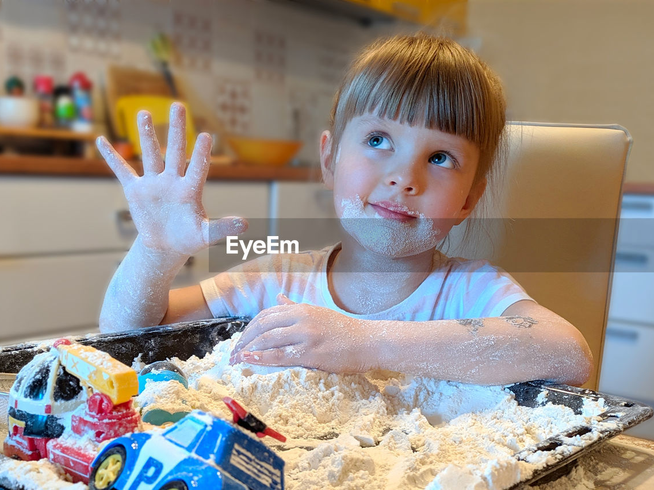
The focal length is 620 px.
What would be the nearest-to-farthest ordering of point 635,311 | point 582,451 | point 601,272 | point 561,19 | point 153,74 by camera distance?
point 582,451, point 601,272, point 635,311, point 153,74, point 561,19

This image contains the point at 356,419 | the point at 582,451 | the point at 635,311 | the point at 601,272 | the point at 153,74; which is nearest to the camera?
the point at 582,451

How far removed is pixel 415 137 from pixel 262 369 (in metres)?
0.31

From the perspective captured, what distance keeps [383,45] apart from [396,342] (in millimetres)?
379

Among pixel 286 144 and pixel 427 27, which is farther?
pixel 286 144

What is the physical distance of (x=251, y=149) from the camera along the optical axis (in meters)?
2.23

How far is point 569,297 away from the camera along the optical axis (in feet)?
2.70

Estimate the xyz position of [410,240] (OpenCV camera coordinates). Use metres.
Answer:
(0.10, 0.00, 0.72)

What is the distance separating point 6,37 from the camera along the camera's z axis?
188cm

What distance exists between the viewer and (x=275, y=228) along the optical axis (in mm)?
1899

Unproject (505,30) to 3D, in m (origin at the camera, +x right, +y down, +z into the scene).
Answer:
(0.77, -0.92, 2.69)

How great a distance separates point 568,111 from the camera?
2.64 m

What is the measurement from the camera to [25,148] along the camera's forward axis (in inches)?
73.1

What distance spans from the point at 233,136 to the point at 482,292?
1869 mm

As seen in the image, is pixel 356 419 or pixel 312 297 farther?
pixel 312 297

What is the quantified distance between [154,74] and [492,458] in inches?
81.3

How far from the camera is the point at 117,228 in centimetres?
175

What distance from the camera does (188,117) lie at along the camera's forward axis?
219cm

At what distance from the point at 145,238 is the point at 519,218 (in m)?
0.49

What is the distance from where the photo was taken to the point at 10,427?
39 cm

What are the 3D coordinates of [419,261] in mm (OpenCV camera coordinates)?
(118, 21, 795)

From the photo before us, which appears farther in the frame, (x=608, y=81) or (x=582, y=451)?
(x=608, y=81)

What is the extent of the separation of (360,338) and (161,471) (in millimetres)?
288
